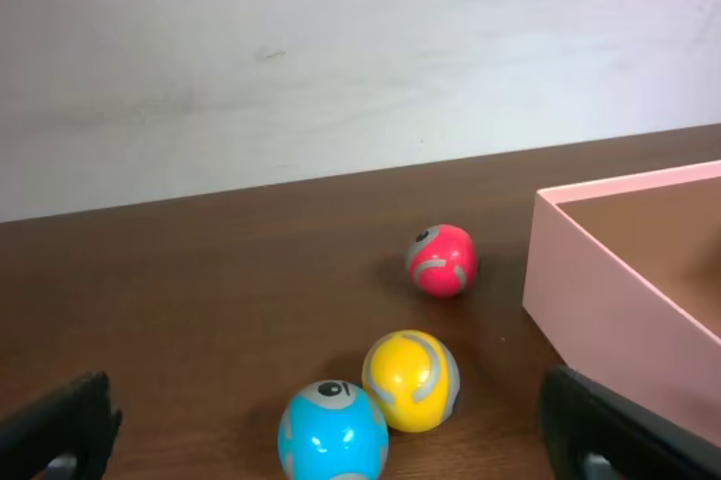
Q1. Ranked by vertical place in the image, with rank 1 nearest the top edge, which of the red ball near 441,256 or the yellow ball near 409,365 has the higher-numbered rank?
(a) the yellow ball
(b) the red ball
A1. (a) the yellow ball

Q2. If someone slid the red ball near 441,256 farther out on the gripper's same side, would it move right or left as seen by the camera?
(a) left
(b) right
A2. (b) right

Q3. Hand placement for shoving the yellow ball near 409,365 away from the gripper: left or right side of it, from the camera's view?
(a) left
(b) right
A3. (a) left

